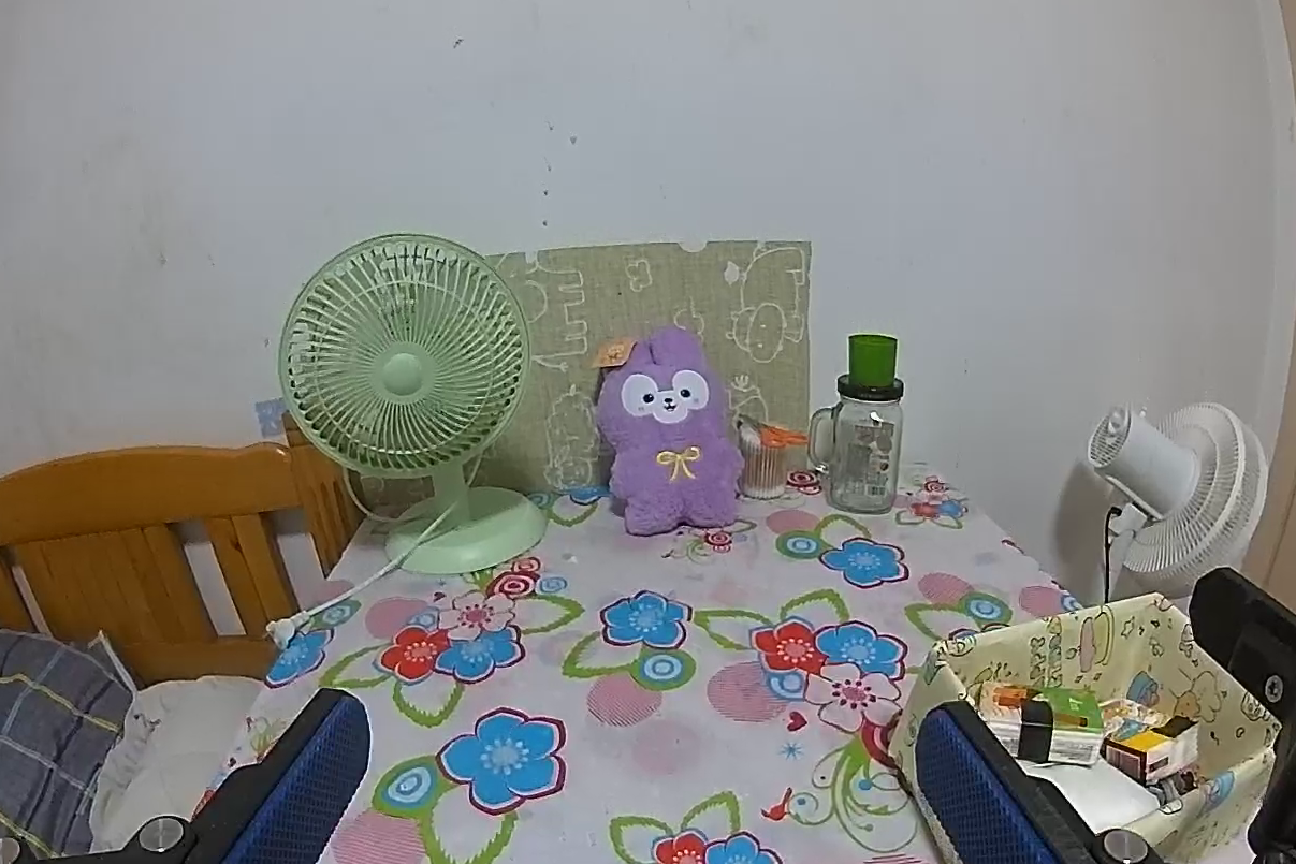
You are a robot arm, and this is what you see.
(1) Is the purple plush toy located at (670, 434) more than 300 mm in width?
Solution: Nope.
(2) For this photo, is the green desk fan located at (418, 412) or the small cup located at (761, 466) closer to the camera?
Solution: Should be the green desk fan.
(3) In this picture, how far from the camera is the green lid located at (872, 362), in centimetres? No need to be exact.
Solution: Estimated at 64 cm.
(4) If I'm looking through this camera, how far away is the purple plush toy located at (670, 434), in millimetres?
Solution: The purple plush toy located at (670, 434) sits about 666 mm away.
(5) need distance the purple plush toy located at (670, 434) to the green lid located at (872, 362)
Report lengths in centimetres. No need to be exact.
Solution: Roughly 22 cm.
